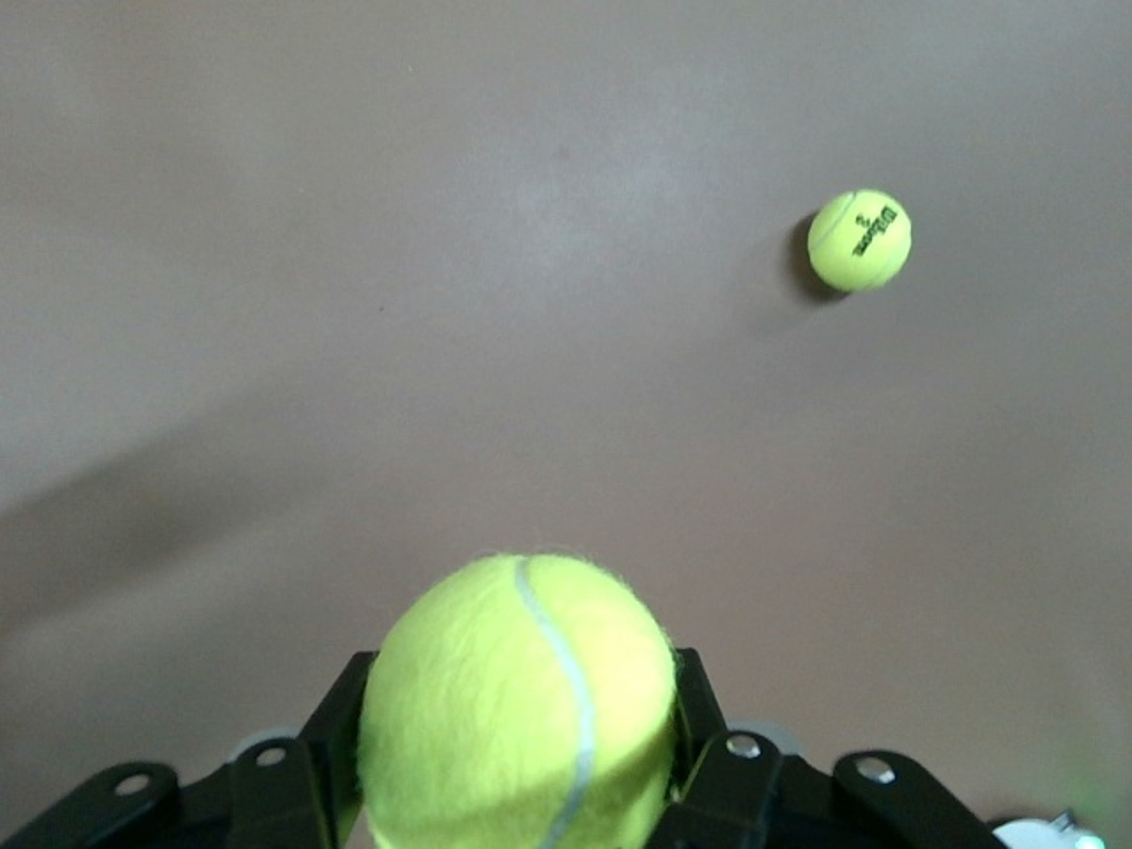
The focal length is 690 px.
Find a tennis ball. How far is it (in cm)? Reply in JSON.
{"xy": [517, 729], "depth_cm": 11.2}
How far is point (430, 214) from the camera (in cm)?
44.6
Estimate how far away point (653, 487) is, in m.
0.498
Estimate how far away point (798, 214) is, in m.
0.503
